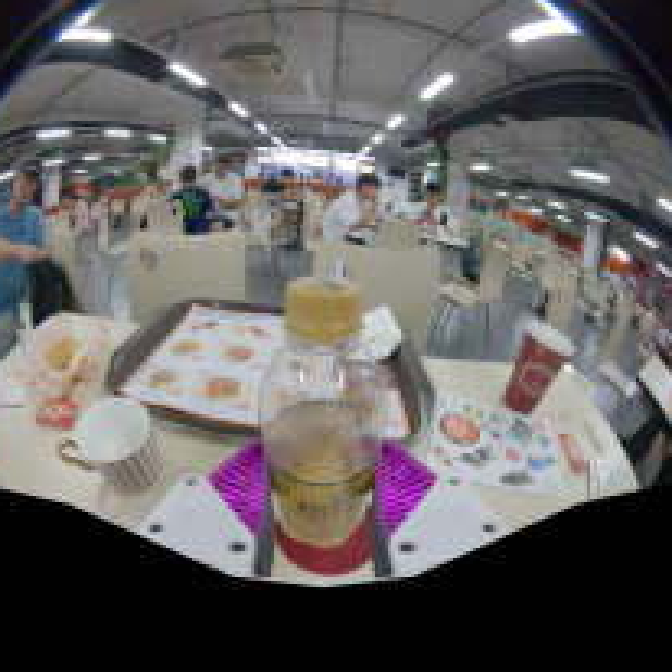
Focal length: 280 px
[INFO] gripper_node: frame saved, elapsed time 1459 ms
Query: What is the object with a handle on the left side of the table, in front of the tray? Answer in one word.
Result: Mug
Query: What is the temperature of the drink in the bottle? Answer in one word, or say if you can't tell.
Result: Unknown
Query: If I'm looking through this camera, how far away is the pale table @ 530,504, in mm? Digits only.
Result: 219
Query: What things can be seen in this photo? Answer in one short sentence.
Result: There is a bottle, a mug, a tray, a red paper cup, printed sheets, tables, chairs and several people in a dining hall.
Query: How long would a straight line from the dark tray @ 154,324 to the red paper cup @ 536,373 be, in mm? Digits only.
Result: 579
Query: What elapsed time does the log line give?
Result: 1459 ms
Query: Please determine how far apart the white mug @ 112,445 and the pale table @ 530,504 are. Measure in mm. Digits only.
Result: 452
